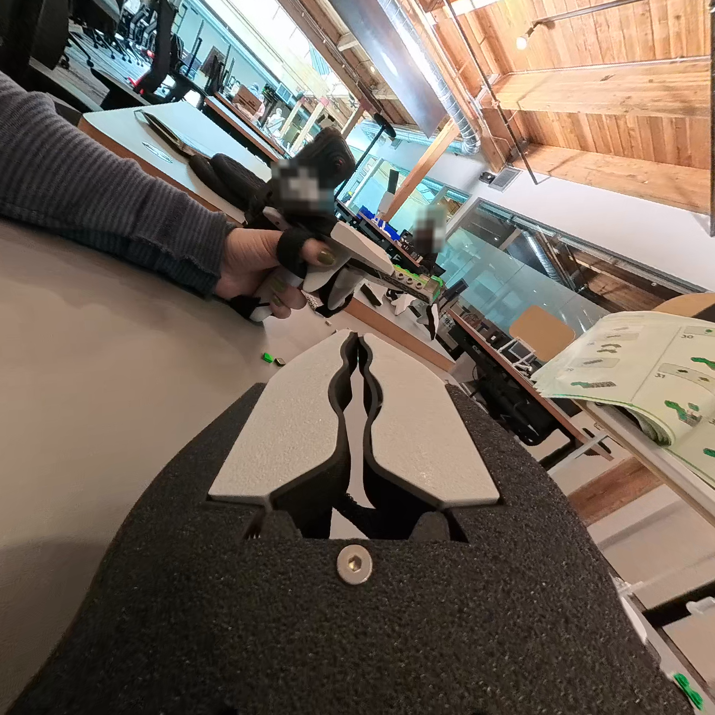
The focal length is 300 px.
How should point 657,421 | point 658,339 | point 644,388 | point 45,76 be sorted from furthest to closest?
point 45,76, point 658,339, point 644,388, point 657,421

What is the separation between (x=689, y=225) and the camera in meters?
3.180

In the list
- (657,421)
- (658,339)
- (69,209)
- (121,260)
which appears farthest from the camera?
(658,339)

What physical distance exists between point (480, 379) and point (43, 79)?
2.366 metres

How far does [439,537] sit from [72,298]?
0.230m

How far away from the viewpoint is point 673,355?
35.9cm

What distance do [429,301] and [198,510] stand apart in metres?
0.198

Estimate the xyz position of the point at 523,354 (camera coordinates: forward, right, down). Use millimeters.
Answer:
(1888, 1046, -20)

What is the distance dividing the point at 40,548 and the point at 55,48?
1.365 meters

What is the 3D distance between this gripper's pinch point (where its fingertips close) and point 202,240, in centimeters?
18.2

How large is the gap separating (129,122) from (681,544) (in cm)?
416.5

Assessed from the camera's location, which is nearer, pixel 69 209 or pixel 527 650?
pixel 527 650

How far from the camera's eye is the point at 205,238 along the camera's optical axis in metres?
0.244

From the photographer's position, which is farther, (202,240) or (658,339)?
(658,339)

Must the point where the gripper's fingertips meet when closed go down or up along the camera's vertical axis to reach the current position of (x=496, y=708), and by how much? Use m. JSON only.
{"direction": "down", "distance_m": 0.052}

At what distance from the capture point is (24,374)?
0.130m

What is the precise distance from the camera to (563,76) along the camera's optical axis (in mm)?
3403

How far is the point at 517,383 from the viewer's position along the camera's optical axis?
1797 mm

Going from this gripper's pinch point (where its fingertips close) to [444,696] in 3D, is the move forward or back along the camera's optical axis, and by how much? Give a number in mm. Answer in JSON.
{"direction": "back", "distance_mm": 106}

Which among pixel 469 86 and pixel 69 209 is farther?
pixel 469 86

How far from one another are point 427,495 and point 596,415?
1.448 feet

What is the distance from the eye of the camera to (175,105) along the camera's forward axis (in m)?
0.858

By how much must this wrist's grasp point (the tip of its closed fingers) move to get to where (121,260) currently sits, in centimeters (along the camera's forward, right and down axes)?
(8.8, -18.2, -6.5)

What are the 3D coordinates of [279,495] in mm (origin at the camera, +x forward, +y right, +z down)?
(64, -16, 29)

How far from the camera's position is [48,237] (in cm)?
19.9

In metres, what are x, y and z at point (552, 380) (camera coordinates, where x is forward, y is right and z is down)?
(0.429, 0.279, 0.033)

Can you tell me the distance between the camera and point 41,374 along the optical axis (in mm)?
135
